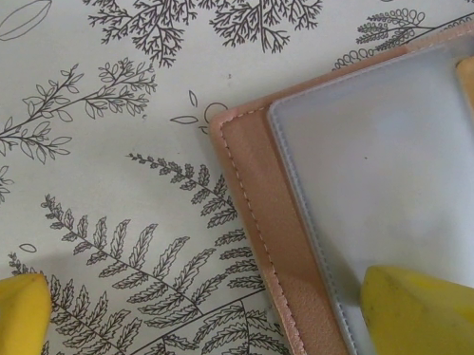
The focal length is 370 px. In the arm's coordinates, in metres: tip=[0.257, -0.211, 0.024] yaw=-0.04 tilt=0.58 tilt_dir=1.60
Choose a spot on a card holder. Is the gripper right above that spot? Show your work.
Card holder: at (267, 211)
Where the gripper would land: (206, 280)
Error right in the image ≈ 0.017 m
Error up in the image ≈ 0.019 m
Image right, in the arm's axes = (cos(yaw), sin(yaw)) = (cos(-0.04), sin(-0.04)) = (0.999, -0.040)
Image up, in the arm's axes = (-sin(yaw), cos(yaw)) = (0.040, 0.999)
Move = error right × image right + error up × image up = 0.017 × (0.999, -0.040) + 0.019 × (0.040, 0.999) = (0.018, 0.018) m
Target = tip + move = (0.257, -0.211) + (0.018, 0.018) = (0.275, -0.193) m
Length of the move = √(0.018² + 0.018²) = 0.025 m
Lined up (within 0.02 m)? 0.025 ≥ 0.02, so no
